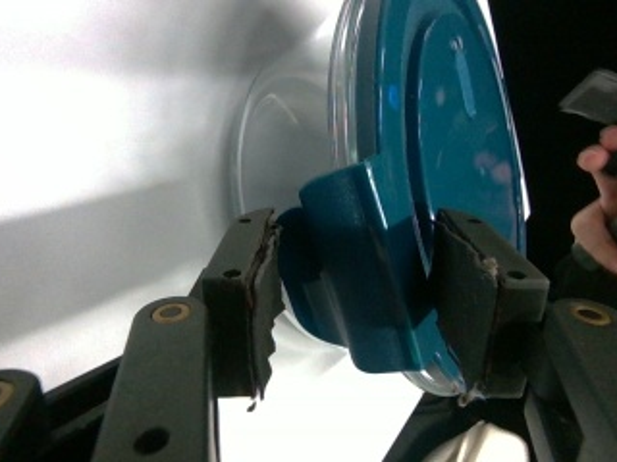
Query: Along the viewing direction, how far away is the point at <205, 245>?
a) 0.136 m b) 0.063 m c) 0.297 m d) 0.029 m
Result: a
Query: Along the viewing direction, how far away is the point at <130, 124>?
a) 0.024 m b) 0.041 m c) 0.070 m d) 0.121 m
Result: d
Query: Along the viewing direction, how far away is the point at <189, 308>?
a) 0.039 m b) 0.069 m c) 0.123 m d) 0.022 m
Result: b
